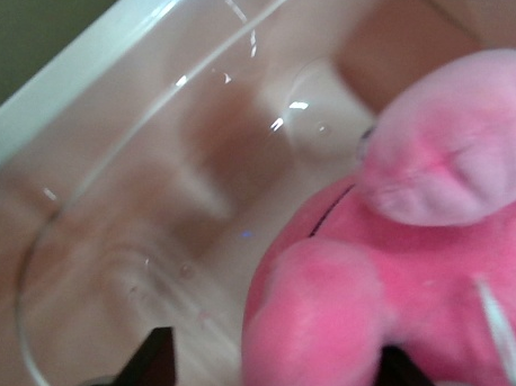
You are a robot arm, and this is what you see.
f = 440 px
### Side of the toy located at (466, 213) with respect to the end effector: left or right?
Right.

